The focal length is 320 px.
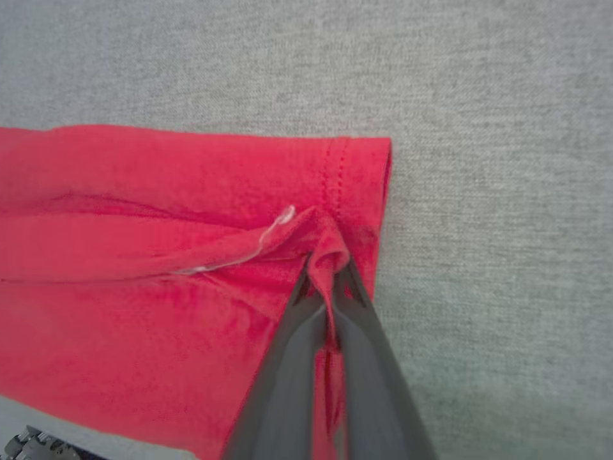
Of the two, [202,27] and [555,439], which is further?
[202,27]

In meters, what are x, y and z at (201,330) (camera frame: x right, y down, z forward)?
(-0.041, 0.039, 0.125)

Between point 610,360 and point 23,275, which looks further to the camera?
point 23,275

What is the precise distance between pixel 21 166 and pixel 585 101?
8.52 inches

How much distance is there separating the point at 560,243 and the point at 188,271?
0.418ft

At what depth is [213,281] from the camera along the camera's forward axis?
0.122 m

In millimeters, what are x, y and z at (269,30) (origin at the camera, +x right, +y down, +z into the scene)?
(-14, -78, 121)

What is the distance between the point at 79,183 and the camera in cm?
13.2

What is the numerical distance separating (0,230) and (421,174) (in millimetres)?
200

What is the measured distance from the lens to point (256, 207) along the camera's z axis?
0.367 ft

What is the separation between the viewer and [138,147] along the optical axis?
125 mm

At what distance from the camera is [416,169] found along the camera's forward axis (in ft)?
0.334

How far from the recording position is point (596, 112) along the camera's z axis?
0.284 feet

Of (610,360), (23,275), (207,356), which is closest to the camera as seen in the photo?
(610,360)

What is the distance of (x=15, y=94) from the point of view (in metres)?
0.168

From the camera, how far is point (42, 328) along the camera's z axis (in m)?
0.152

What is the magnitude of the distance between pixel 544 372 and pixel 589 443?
24 millimetres

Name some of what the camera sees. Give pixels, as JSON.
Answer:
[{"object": "stitched hem", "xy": [356, 185]}]
